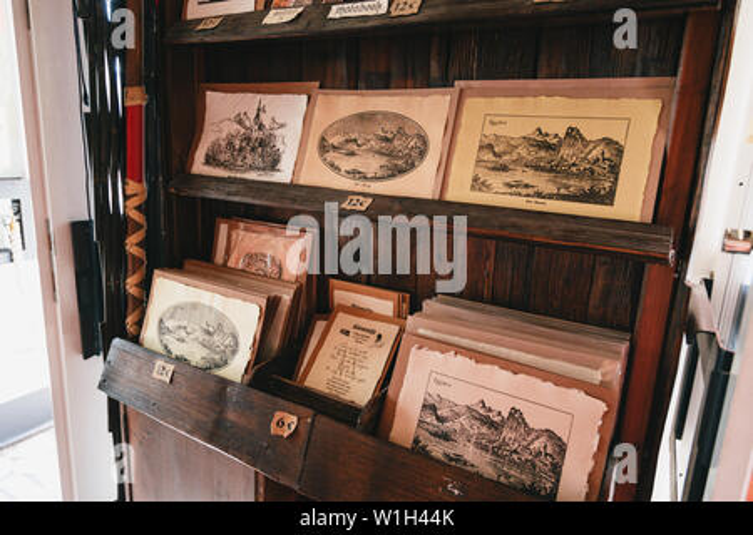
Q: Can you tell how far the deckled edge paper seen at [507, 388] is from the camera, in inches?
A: About 38.4 inches.
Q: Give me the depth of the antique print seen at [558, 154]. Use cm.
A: About 96.4 centimetres.
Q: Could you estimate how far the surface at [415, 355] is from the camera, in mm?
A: Somewhere near 1050 millimetres.
